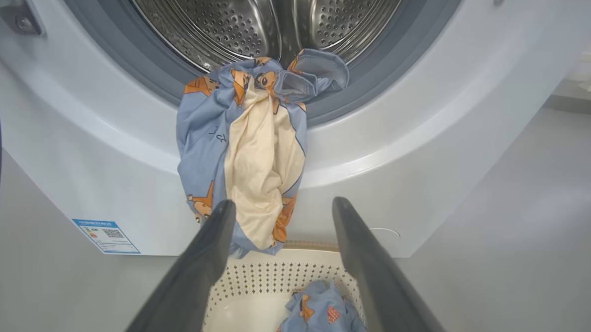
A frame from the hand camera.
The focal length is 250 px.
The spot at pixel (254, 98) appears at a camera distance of 9.0 inches.
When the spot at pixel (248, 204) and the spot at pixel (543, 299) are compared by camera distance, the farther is the spot at pixel (543, 299).
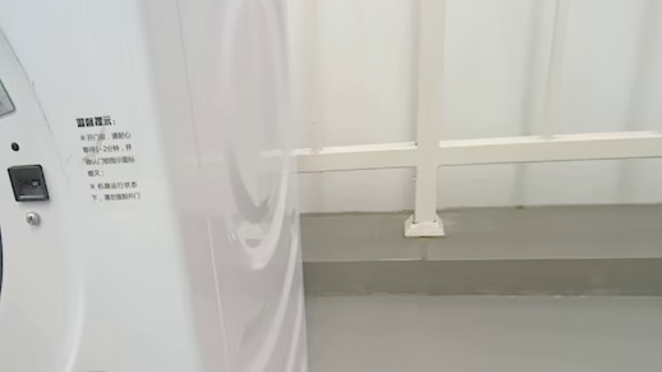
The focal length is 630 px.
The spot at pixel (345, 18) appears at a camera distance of 43.8 inches.
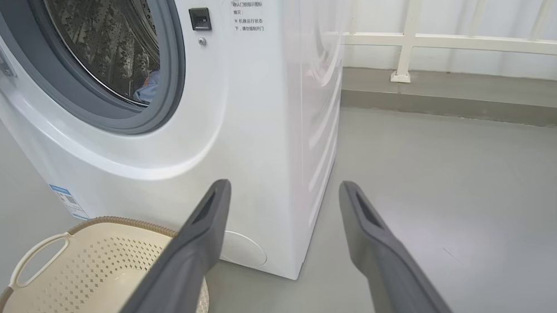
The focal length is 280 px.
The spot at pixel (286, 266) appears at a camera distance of 18.5 inches.
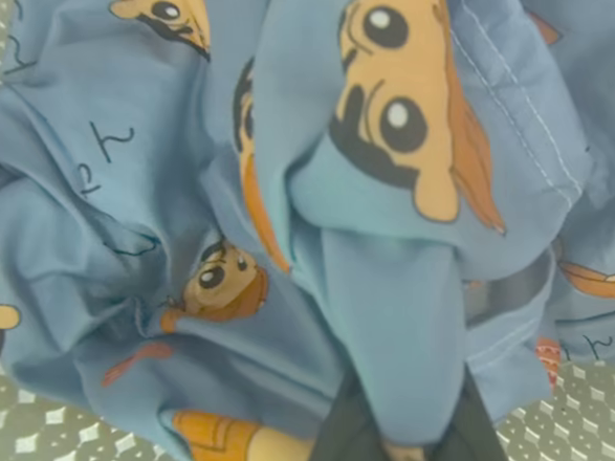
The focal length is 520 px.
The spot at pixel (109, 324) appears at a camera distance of 6.4 inches.
